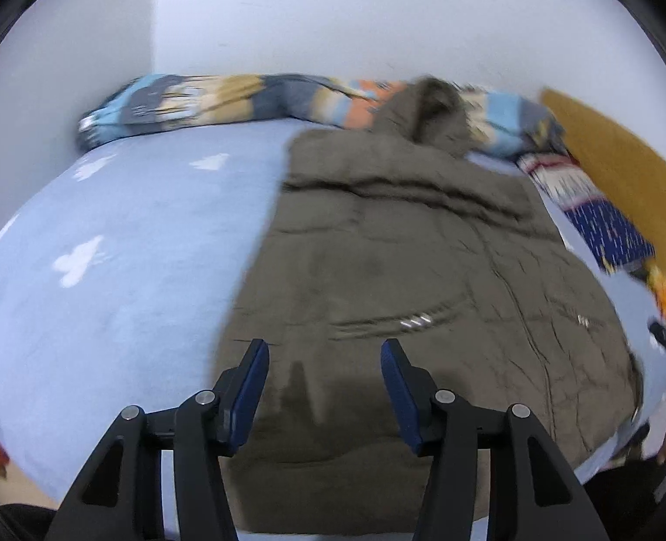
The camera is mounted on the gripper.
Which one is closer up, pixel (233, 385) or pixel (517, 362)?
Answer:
Pixel (233, 385).
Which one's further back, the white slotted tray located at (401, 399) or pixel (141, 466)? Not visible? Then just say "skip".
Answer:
skip
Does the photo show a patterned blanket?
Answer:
Yep.
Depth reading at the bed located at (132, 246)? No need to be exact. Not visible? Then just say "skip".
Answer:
27 cm.
